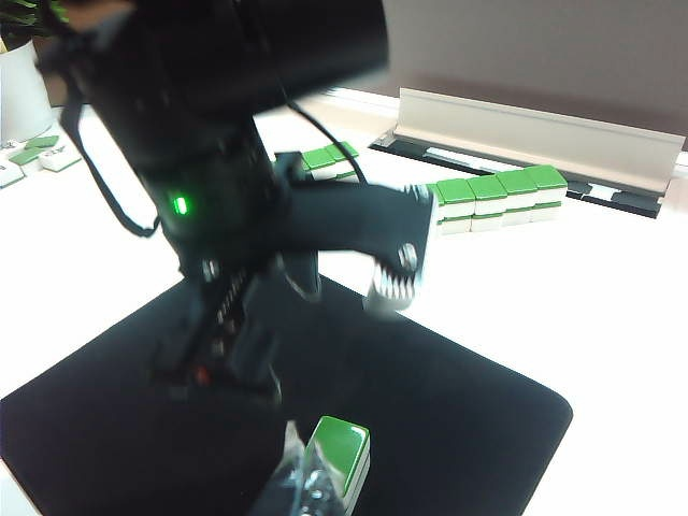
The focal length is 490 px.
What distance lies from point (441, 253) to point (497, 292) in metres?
0.08

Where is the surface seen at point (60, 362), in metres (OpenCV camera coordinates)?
(-0.248, 0.091, 0.422)

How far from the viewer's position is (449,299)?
45.6 cm

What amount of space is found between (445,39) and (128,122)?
58.8 cm

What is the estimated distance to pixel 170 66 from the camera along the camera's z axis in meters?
0.17

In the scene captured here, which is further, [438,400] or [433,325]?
[433,325]

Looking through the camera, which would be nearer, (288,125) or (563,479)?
(563,479)

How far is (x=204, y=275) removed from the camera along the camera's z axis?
0.22 metres

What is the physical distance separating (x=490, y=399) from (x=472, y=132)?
1.423 feet

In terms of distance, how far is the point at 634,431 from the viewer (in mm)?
343

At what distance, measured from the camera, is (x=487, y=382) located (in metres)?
0.38

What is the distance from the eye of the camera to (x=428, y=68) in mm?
711

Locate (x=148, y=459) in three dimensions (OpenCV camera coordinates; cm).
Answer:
(-14.1, 14.2, 34.5)

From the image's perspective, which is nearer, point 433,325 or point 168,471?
point 168,471

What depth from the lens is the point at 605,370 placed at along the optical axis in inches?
15.13

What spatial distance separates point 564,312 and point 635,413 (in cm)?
10.4

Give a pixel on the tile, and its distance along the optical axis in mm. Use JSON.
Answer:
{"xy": [342, 443], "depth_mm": 299}

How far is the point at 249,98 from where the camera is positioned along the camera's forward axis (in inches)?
7.29
